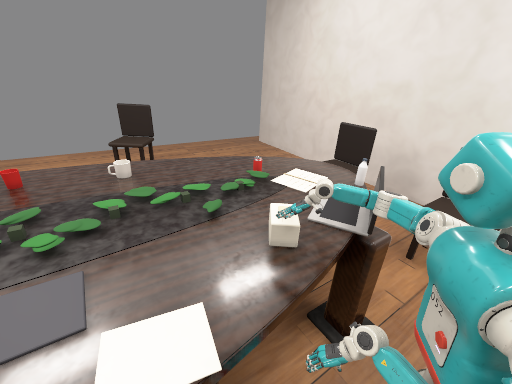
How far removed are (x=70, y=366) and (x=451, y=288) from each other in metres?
0.79

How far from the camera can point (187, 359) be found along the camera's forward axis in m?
0.57

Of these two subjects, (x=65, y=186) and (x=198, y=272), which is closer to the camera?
(x=198, y=272)

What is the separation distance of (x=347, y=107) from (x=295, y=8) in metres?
2.05

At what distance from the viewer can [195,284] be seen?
0.79 metres

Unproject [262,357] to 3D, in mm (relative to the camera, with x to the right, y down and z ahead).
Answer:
(35, 900, 1324)

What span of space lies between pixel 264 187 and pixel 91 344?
3.578ft

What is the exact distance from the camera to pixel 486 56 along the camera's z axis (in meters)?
2.39

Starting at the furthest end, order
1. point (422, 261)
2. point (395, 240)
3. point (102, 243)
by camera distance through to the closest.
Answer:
point (395, 240)
point (422, 261)
point (102, 243)

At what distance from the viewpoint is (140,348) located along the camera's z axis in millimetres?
592

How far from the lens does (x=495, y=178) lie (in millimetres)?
331

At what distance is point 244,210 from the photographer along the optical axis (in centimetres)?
123.9

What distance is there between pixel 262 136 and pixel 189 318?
5346mm

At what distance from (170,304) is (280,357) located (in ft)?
3.03

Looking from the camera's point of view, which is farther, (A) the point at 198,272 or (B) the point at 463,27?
(B) the point at 463,27

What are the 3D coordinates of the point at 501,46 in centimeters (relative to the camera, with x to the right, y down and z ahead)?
(231.1, -137.0, 229.2)

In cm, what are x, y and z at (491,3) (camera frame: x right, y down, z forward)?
(221.6, -177.3, 229.1)

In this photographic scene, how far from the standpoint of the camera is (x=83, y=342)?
602 millimetres

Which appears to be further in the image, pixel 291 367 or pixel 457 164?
pixel 291 367

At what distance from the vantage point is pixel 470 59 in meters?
2.49

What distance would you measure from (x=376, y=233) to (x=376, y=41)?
3.12 metres

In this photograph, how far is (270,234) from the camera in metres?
0.96

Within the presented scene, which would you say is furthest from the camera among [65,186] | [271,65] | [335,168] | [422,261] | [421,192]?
[271,65]
